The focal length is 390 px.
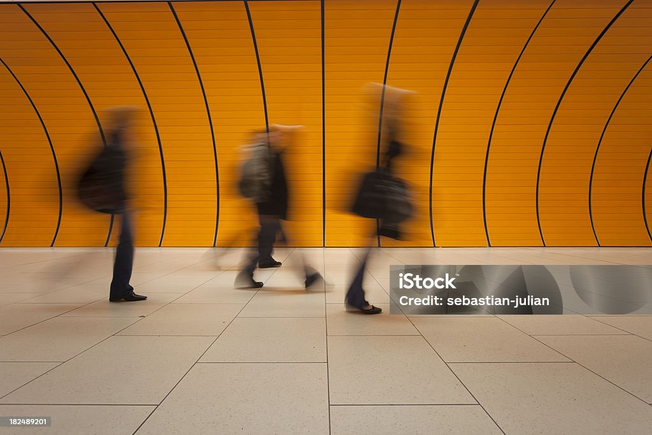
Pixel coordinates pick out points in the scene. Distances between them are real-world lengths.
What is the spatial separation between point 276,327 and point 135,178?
9.51ft

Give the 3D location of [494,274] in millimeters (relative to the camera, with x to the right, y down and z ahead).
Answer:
(2886, 971, 6641)

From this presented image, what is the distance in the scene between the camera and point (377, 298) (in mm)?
5066

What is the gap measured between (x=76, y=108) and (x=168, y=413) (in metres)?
11.8

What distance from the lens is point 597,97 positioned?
10.8m

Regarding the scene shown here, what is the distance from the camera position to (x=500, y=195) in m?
11.6

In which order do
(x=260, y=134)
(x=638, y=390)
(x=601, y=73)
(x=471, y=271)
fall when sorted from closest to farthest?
1. (x=638, y=390)
2. (x=260, y=134)
3. (x=471, y=271)
4. (x=601, y=73)

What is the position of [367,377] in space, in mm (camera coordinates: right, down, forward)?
(278, 1066, 2584)

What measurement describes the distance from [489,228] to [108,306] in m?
10.4

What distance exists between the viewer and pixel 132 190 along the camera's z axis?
491cm

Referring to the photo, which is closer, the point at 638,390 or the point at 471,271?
the point at 638,390

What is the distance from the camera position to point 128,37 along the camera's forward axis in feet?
32.3

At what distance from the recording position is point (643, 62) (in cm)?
1026

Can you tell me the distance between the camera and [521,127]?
11.1m

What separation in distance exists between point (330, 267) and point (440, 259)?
2672 millimetres

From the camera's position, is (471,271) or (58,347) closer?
(58,347)

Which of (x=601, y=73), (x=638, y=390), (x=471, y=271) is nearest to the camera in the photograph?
(x=638, y=390)

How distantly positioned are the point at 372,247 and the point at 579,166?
1021 cm

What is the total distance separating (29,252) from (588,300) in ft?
41.4

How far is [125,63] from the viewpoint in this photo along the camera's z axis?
10352 millimetres

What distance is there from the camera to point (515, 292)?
5293 mm

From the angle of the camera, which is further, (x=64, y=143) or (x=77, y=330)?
(x=64, y=143)

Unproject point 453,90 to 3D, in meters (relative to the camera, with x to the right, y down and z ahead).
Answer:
(3.48, -3.47, 10.61)
